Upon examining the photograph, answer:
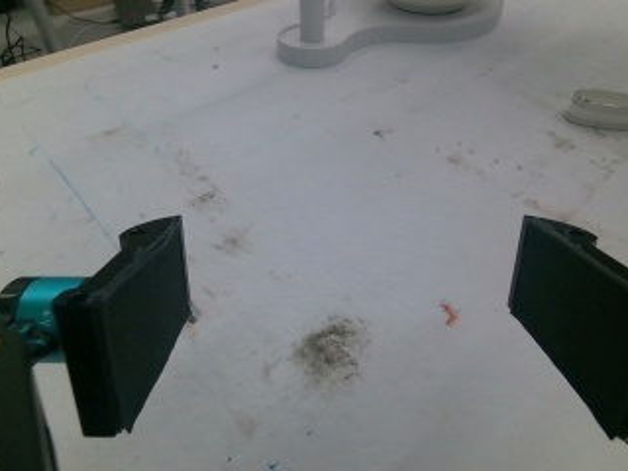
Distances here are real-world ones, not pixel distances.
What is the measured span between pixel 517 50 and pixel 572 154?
156mm

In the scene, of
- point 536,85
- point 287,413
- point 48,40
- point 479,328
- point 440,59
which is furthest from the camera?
point 48,40

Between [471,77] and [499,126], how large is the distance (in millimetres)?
71

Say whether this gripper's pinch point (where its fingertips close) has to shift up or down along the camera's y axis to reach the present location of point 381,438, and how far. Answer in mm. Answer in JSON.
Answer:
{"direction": "down", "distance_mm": 64}

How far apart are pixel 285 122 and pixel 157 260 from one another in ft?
0.72

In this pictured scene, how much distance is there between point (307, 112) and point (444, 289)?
0.17m

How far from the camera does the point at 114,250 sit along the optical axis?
0.688ft

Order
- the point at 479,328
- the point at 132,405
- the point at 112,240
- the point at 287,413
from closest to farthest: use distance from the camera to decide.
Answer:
the point at 132,405 → the point at 287,413 → the point at 479,328 → the point at 112,240

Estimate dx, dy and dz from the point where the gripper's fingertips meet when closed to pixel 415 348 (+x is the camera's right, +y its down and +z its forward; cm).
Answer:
(3.2, 3.8, 6.0)

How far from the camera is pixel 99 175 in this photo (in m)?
0.25

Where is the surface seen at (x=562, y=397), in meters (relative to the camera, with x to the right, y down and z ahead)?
(0.093, 0.061, 0.159)

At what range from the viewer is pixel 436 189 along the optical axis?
0.797ft

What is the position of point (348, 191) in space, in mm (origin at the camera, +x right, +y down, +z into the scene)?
(19, -25, 241)

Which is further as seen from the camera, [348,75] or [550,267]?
[348,75]

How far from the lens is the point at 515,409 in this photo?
156mm

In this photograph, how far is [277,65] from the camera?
0.35m

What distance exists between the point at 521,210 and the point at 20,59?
1.98m

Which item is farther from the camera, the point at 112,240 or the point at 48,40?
the point at 48,40

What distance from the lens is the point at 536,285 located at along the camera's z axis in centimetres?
9.7

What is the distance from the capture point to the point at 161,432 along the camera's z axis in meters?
0.15

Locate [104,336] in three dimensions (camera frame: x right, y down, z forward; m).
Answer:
(-0.034, 0.016, 0.068)

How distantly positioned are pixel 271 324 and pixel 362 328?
38 millimetres

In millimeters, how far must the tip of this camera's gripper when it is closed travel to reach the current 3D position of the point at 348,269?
89

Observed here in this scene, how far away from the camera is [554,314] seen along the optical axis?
9.0 centimetres

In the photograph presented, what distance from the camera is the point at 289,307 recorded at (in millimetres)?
187

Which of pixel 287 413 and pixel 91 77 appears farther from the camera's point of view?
pixel 91 77

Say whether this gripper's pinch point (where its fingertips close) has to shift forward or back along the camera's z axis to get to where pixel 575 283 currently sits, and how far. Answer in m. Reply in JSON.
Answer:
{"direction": "back", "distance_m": 0.030}
